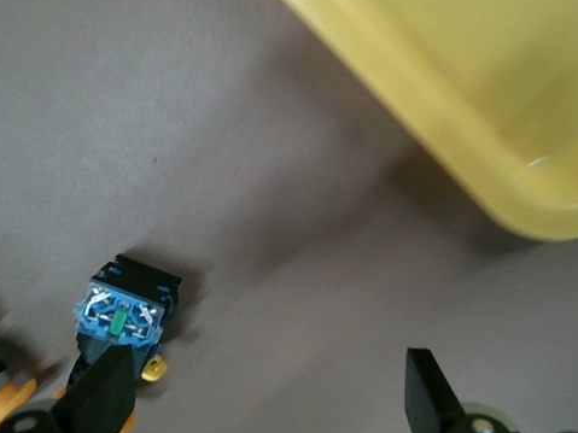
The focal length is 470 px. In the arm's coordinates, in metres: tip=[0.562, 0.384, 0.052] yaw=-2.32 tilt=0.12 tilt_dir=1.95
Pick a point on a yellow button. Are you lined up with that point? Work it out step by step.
Yellow button: pixel (124, 312)
Where the gripper would land: (286, 289)
Offset right in the image ≈ -0.066 m
Offset up in the image ≈ 0.000 m
Image right, in the arm's axes = (cos(yaw), sin(yaw)) = (cos(-2.32), sin(-2.32)) = (-0.681, -0.732)
Image up, in the arm's axes = (-sin(yaw), cos(yaw)) = (0.732, -0.681)
Move = offset right * image right + offset up * image up = -0.066 * (-0.681, -0.732) + 0.000 * (0.732, -0.681) = (0.045, 0.048) m
New position = tip + move = (0.562, 0.384) + (0.045, 0.048) = (0.607, 0.432) m
Length of the move = sqrt(0.045^2 + 0.048^2) = 0.066 m
Lined up (within 0.02 m)? 0.066 >= 0.02, so no
